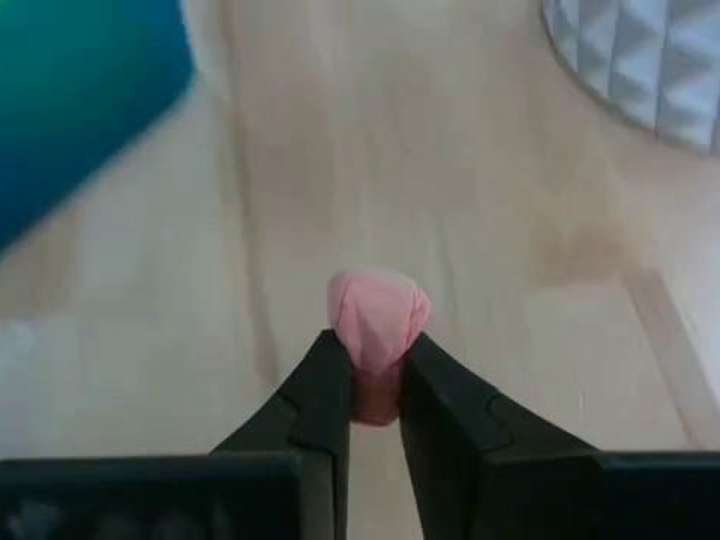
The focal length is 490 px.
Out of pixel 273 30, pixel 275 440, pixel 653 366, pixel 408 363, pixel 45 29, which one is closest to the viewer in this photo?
pixel 275 440

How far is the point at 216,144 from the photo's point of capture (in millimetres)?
166

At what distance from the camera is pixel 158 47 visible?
0.474 feet

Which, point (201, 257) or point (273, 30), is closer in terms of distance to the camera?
point (201, 257)

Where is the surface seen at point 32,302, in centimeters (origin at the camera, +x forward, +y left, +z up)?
(14.6, 10.2, -1.0)

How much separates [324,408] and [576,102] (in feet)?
0.49

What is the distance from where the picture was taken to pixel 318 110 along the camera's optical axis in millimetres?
170

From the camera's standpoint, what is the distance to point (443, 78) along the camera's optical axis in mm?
174

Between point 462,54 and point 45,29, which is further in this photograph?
point 462,54

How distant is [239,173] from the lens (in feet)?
0.53

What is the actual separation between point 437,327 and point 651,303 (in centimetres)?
6.3

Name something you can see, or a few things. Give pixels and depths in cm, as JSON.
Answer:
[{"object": "plant pot", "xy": [699, 68], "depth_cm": 13.7}]

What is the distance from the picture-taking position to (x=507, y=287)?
0.482 feet

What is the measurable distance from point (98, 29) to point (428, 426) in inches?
4.96

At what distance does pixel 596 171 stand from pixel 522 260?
0.134 ft

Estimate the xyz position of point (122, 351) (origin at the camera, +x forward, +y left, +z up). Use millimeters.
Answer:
(141, 71, -24)

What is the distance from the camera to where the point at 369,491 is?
12.8 cm

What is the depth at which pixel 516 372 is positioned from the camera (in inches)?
5.45
